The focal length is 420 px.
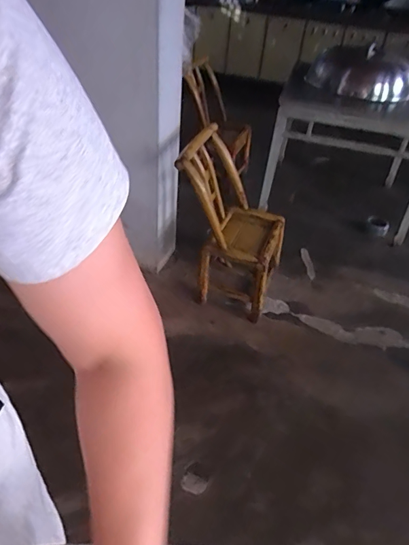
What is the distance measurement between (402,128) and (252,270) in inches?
42.71

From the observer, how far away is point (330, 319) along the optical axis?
1868 mm

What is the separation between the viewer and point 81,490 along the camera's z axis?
39.75 inches

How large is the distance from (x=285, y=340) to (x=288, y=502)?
65.3cm

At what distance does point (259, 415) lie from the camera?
4.869ft

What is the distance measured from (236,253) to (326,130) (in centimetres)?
91.0

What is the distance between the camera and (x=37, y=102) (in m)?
0.198

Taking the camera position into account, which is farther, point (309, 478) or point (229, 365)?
point (229, 365)

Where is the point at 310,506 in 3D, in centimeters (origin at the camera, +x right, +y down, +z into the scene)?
(31.4, 69.7, 125.3)

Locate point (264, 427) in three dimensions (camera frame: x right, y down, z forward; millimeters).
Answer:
(207, 533, 1452)

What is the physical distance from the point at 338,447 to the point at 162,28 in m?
1.480

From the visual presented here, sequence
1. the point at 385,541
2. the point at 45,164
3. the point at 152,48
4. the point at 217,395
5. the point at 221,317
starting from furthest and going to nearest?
the point at 221,317 > the point at 217,395 > the point at 152,48 > the point at 385,541 > the point at 45,164

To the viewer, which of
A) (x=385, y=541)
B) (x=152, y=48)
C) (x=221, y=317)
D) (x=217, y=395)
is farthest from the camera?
(x=221, y=317)

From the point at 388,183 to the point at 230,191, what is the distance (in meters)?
1.078

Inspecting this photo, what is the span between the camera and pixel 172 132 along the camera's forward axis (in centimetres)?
160.3

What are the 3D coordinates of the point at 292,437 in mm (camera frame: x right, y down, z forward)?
(299, 559, 1430)

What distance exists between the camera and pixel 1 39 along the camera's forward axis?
18.2cm

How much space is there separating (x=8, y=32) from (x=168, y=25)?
135.9 cm

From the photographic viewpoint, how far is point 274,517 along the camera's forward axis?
1.242 m

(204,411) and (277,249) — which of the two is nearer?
(204,411)

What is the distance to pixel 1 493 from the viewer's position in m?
0.567

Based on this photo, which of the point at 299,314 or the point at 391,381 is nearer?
the point at 391,381

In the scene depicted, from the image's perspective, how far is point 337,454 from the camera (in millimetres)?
1376
